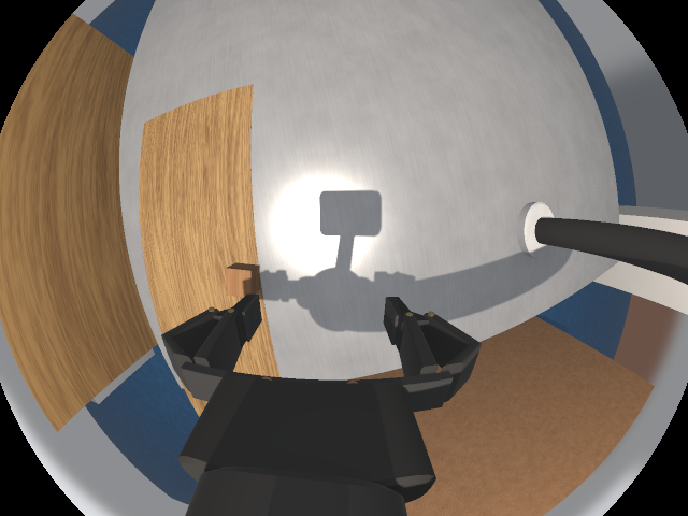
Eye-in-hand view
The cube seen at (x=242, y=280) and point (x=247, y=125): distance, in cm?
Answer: about 19.4 cm
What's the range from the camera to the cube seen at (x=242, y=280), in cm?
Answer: about 23.7 cm
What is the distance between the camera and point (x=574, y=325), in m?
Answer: about 1.315 m
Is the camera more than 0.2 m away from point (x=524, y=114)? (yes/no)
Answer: yes
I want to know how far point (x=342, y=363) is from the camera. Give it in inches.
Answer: about 11.6 in
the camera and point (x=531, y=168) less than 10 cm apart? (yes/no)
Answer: no
